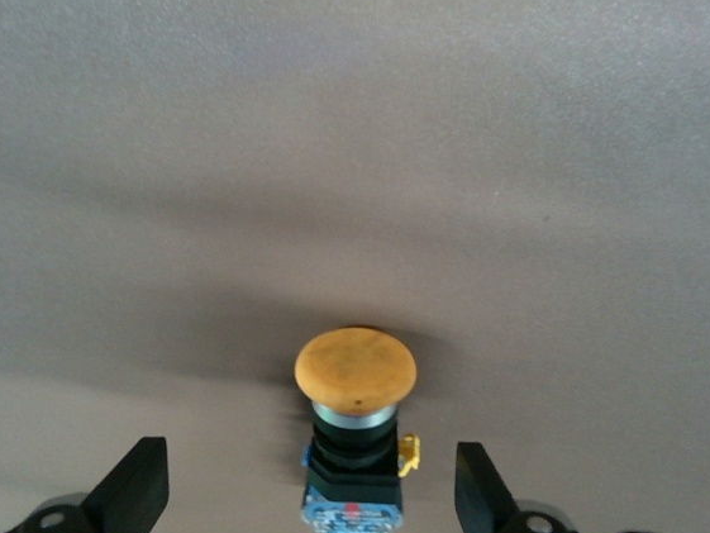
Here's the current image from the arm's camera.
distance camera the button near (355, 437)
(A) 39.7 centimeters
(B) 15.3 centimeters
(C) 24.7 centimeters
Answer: B
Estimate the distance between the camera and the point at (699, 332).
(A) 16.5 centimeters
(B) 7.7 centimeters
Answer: A
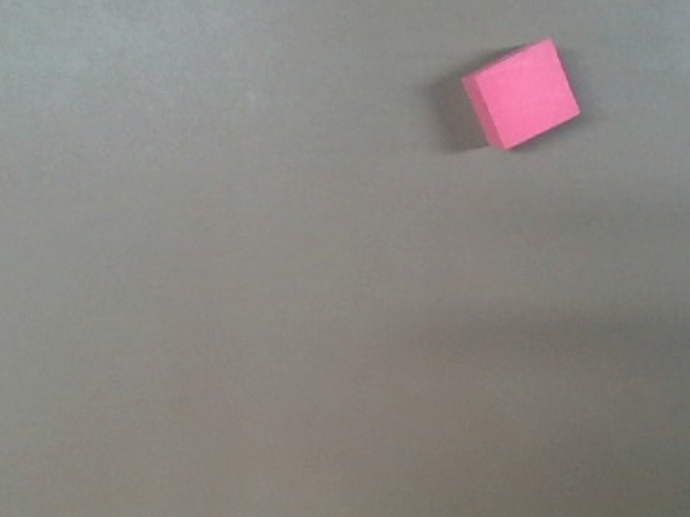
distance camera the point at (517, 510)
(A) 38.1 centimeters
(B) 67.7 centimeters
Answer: B
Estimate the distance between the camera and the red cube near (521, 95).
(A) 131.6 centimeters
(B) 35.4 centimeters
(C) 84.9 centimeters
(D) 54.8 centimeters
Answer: D
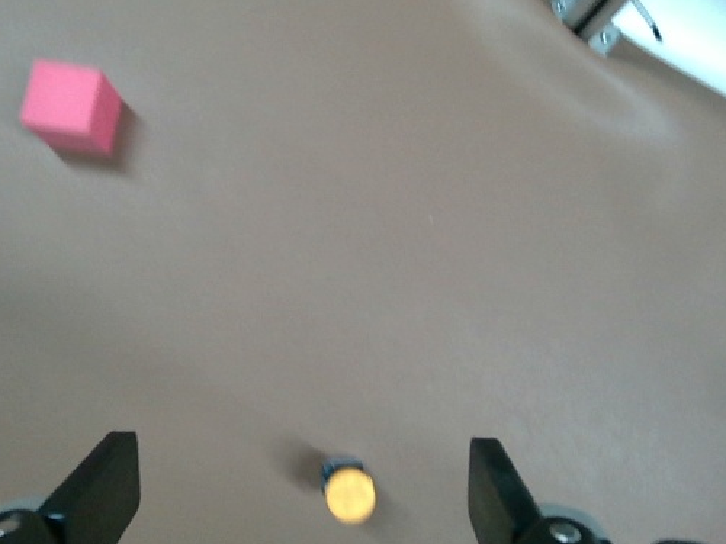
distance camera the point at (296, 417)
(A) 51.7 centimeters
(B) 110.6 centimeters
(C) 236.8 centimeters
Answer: A
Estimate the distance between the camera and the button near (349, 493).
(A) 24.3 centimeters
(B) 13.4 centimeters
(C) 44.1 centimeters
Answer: C
